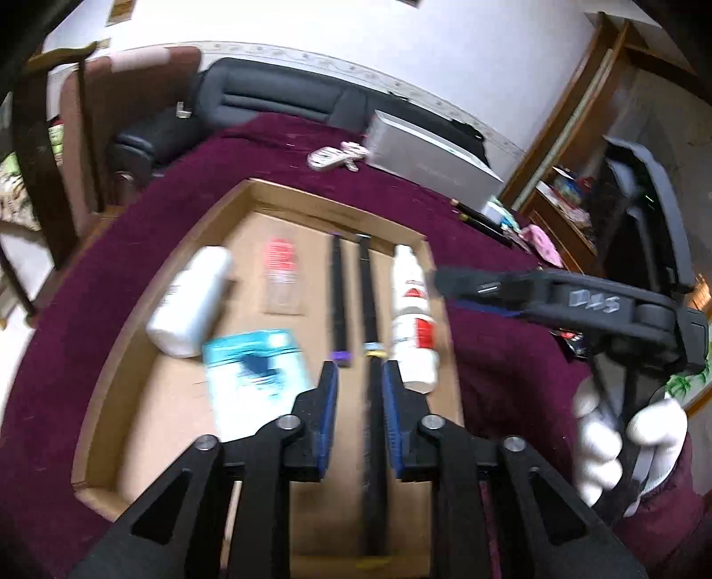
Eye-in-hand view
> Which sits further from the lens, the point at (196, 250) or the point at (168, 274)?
Depth comparison of the point at (168, 274) and the point at (196, 250): the farther is the point at (196, 250).
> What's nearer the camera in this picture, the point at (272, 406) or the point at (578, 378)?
Checking the point at (272, 406) against the point at (578, 378), the one with less depth is the point at (272, 406).
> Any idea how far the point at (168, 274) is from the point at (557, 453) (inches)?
The actual distance between the point at (168, 274) and the point at (557, 453) is close to 15.4 in.
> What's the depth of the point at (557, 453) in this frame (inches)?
Looking through the camera, the point at (557, 453) is about 8.0 in away.
